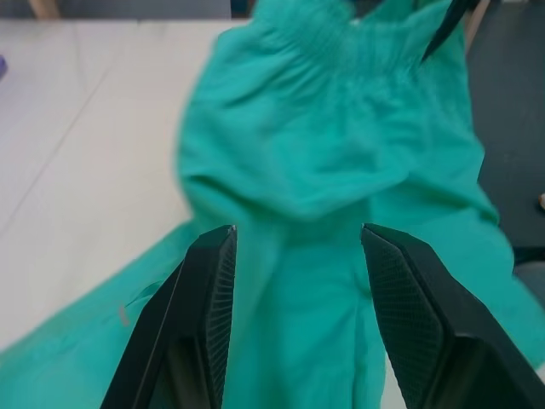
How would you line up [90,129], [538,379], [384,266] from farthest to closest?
1. [90,129]
2. [384,266]
3. [538,379]

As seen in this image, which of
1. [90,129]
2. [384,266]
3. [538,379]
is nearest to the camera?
[538,379]

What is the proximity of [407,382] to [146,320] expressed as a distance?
2.23 inches

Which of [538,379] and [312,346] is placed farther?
[312,346]

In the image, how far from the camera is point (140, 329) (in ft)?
0.20

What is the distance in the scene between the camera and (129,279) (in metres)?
0.23

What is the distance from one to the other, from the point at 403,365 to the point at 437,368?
0.01 metres

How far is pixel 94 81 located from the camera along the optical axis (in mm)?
421

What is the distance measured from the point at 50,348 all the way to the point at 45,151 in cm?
21.4

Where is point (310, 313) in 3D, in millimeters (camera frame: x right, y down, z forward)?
(22, 62, 194)

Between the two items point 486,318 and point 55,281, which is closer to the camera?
point 486,318

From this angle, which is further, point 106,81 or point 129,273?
point 106,81

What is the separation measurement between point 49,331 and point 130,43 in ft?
1.43

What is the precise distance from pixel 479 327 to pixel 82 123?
403mm

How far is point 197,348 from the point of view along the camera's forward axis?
6.0 centimetres

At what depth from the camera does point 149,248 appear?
24.3 cm

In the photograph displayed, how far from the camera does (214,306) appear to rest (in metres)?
0.07

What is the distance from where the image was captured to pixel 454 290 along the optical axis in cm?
6.5

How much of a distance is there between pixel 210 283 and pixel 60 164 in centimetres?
31.8

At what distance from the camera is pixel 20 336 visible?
0.21 meters

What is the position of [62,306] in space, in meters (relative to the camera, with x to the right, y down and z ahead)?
(-0.139, 0.067, 0.220)

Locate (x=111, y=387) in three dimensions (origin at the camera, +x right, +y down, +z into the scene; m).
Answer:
(-0.026, 0.030, 0.054)

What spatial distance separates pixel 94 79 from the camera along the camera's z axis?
0.42 meters
